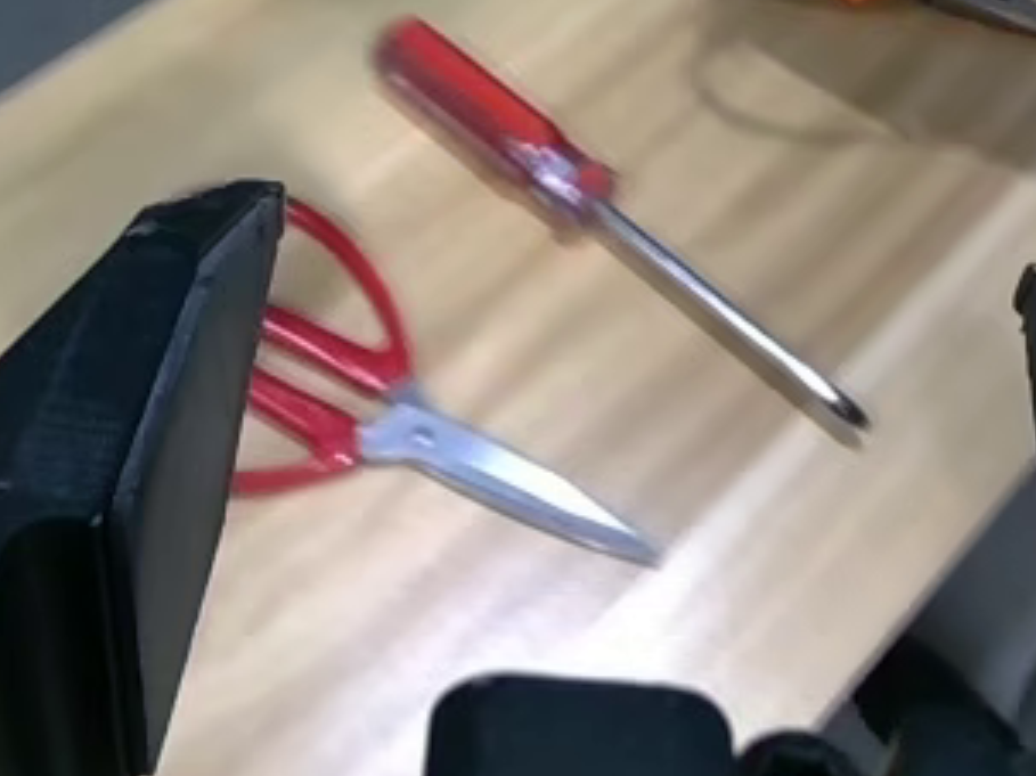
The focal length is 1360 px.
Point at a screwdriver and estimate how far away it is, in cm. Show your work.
Location: (432, 76)
Endpoints: (383, 39), (870, 421)
Apparent size = √((870 − 383)² + (421 − 39)²) = 619 px
Actual size ≈ 18.4 cm
Depth = focal length × actual size ÷ apparent size = 1360 × 18.4 ÷ 619 = 40.4 cm
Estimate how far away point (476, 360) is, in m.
0.370
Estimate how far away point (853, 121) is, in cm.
40.7
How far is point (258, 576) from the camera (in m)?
0.339
